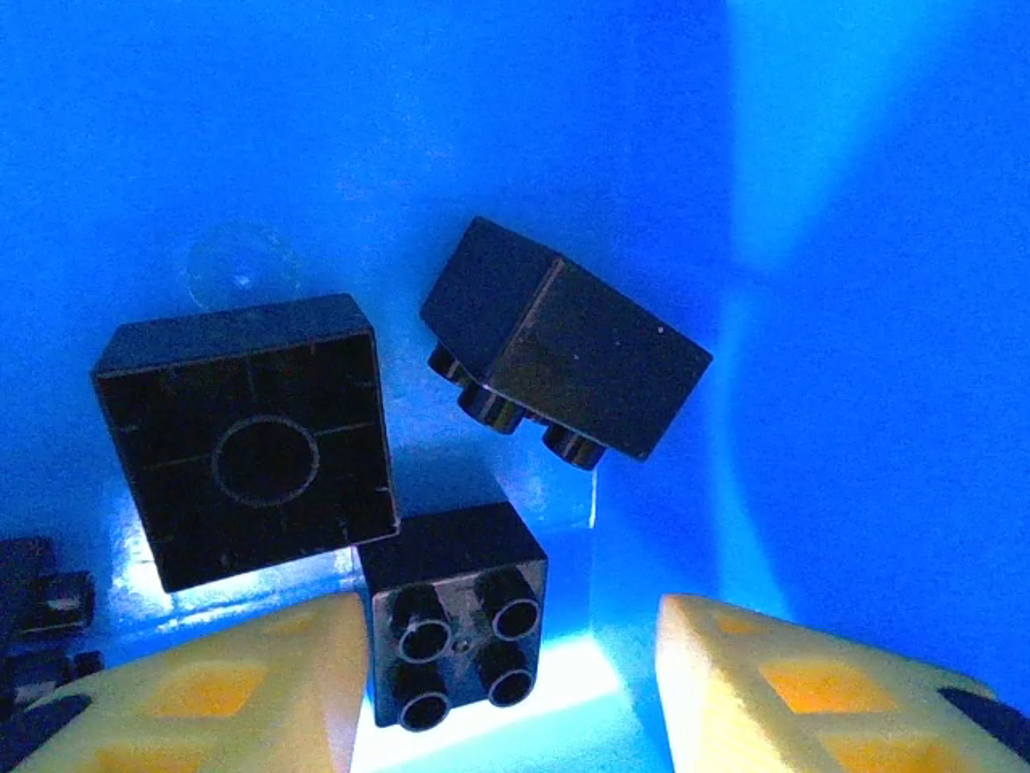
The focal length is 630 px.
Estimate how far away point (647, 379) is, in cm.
8.9
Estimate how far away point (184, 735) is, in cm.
5.7
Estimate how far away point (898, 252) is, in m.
0.065
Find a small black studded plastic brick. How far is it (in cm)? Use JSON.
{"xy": [459, 620], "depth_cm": 10.8}
